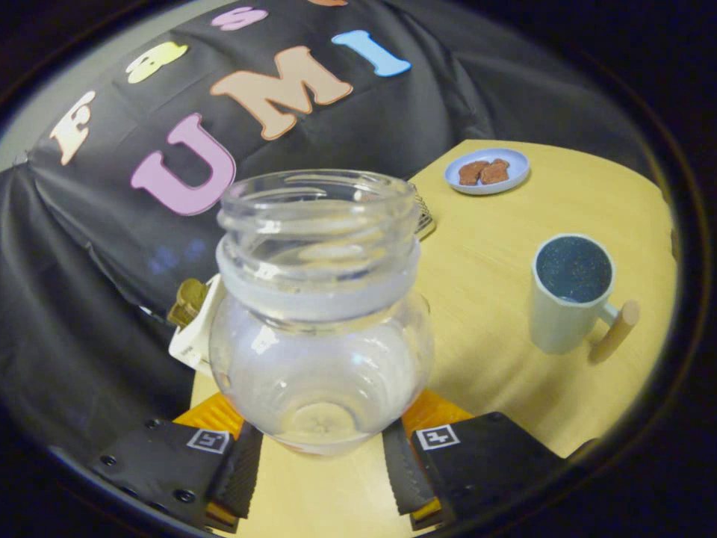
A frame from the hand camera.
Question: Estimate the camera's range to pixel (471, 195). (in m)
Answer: 0.444 meters.

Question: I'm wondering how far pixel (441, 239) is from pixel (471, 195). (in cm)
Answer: 15.2 centimeters.

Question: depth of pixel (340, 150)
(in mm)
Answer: 649 millimeters.

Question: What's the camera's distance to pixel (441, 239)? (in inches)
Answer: 15.8 inches.

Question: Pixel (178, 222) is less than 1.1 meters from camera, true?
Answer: Yes.

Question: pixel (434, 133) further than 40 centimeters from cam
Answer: Yes.

